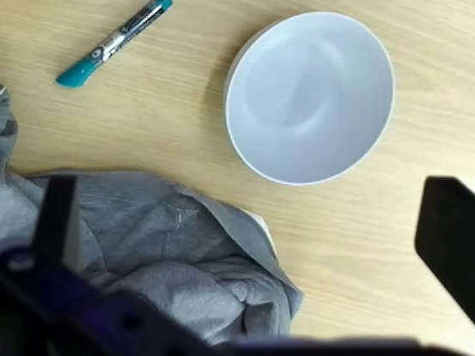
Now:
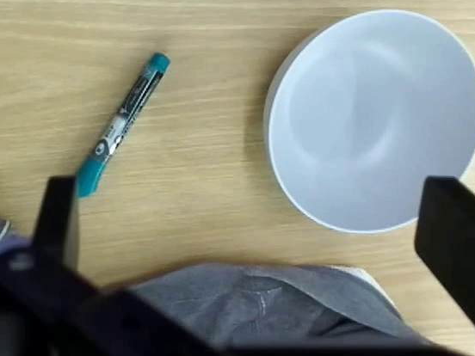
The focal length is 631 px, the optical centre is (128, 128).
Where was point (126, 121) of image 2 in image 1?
[124, 38]
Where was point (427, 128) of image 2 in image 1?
[344, 121]
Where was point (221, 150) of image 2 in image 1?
[186, 89]
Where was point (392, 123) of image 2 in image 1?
[320, 110]
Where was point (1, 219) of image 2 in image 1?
out of view
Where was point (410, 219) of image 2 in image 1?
[311, 183]
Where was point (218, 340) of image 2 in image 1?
[135, 239]
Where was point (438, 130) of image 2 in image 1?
[351, 124]
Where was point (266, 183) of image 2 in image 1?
[212, 126]
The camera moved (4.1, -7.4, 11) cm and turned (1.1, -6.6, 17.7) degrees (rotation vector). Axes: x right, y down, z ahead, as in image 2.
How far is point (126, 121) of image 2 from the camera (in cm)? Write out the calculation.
Match in image 1: (124, 38)
Lens distortion: small
Corrected for the turn = (124, 38) rotated by (-1.1, 6.6, -17.7) degrees = (170, 44)
Parallax in y = 44 - 121 = -77 px
Pixels from centre = 44 - 128 = -84 px
Depth = (focal length * move down - pixels from centre * move ahead) / parallax = (631 * (-7.4) - (-84) * 11) / (-77) = (-4669.4 - (-924)) / (-77) = -3745.4 / (-77) = 48.6 cm
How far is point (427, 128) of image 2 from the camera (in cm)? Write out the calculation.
Match in image 1: (344, 121)
Lens distortion: small
Corrected for the turn = (344, 121) rotated by (-1.1, 6.6, -17.7) degrees = (416, 53)
Parallax in y = 53 - 128 = -75 px
Pixels from centre = 53 - 128 = -75 px
Depth = (focal length * move down - pixels from centre * move ahead) / parallax = (631 * (-7.4) - (-75) * 11) / (-75) = (-4669.4 - (-825)) / (-75) = -3844.4 / (-75) = 51.3 cm
